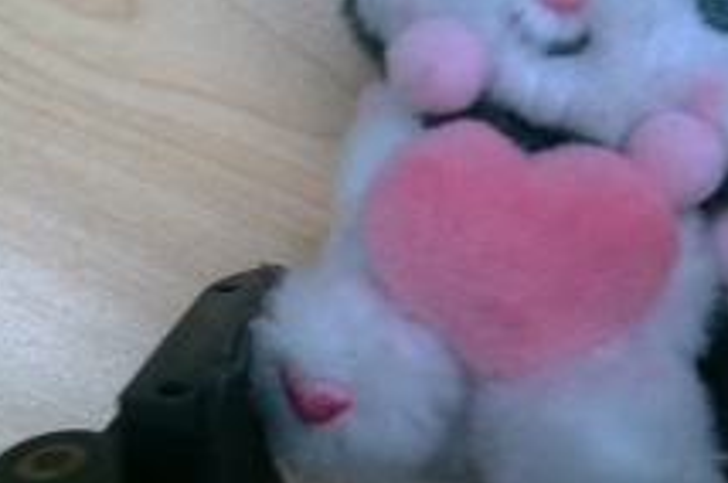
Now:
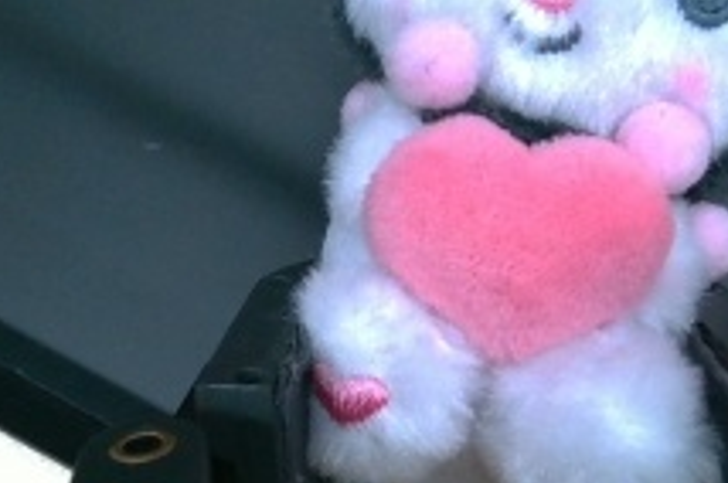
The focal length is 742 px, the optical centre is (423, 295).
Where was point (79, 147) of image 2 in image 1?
out of view
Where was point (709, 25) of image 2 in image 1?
moved
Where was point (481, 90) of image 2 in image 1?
moved
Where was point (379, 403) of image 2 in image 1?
moved
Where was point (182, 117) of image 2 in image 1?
out of view
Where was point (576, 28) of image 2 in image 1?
moved
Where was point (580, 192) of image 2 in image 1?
moved
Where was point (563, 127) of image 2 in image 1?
moved
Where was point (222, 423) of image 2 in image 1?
on the gripper
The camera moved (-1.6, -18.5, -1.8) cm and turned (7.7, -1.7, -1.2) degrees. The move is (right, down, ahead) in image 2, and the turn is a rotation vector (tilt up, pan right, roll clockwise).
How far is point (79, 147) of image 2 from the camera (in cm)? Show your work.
Same point in image 1: out of view, so can't triangulate
Depth by eye: about 16.1 cm
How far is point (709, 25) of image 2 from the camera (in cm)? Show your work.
Same point in image 1: it moved, so can't triangulate
Depth by eye: about 6.7 cm
